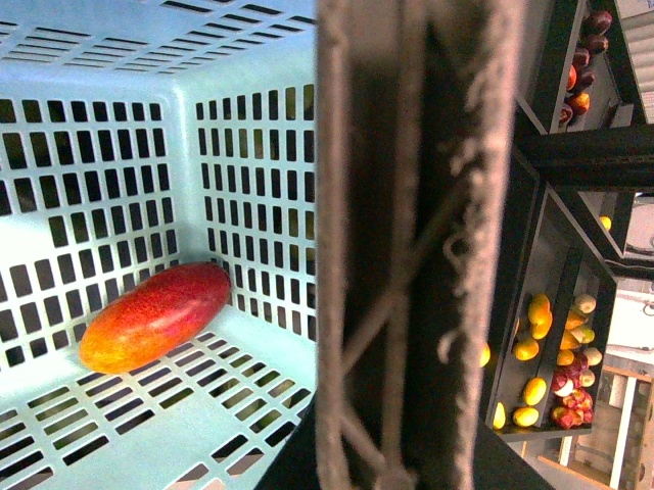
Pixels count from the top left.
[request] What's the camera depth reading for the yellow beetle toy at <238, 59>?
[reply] Not in the image.
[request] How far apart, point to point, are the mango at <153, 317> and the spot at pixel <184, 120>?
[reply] 14.9 centimeters.
